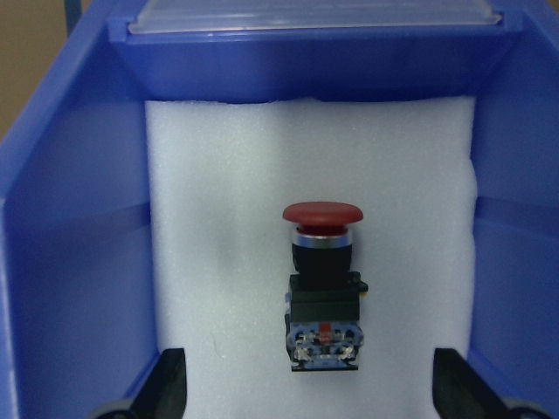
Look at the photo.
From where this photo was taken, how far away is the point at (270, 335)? roughly 226 mm
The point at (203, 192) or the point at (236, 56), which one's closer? the point at (236, 56)
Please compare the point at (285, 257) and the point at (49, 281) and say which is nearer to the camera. the point at (49, 281)
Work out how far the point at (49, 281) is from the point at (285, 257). roughly 118 mm
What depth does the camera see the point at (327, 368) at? roughly 196 mm
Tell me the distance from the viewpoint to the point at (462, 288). roughly 221 mm
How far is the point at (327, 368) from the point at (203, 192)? roughly 110 mm
